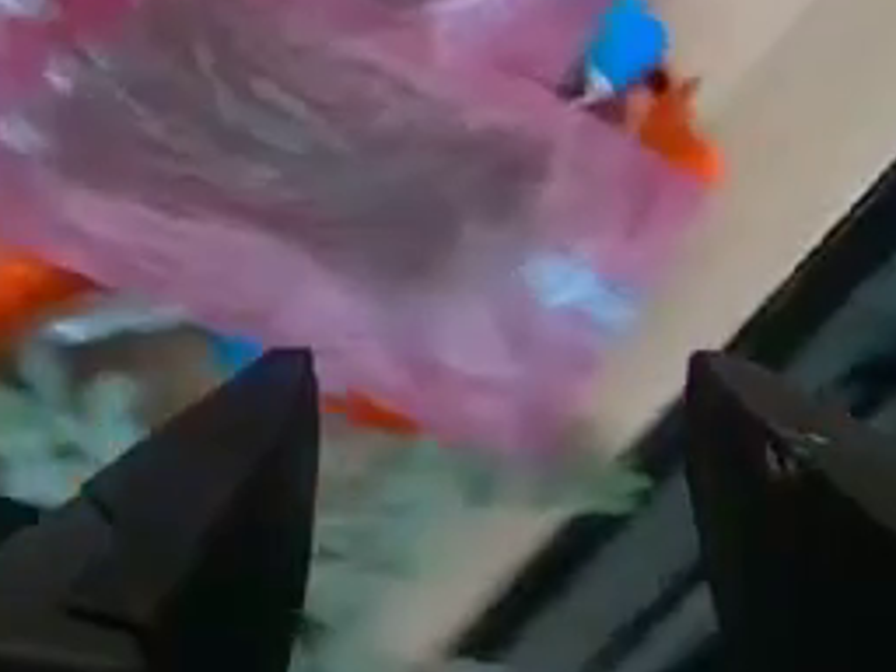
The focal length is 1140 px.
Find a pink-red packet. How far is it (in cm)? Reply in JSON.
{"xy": [218, 134], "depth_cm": 15.0}
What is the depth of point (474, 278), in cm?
17.3
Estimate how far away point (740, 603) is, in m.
0.092
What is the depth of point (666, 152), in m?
0.199
